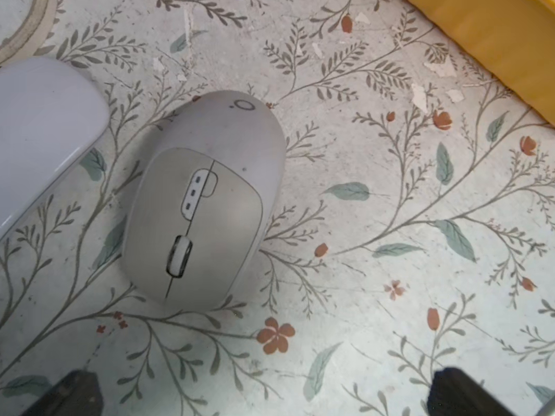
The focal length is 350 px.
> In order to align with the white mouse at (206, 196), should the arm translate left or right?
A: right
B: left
B
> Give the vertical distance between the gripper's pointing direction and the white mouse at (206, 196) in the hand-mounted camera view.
up 1.7 cm
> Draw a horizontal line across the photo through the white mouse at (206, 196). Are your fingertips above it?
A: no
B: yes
A
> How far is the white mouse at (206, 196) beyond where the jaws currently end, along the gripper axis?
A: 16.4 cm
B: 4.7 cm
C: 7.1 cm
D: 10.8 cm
C
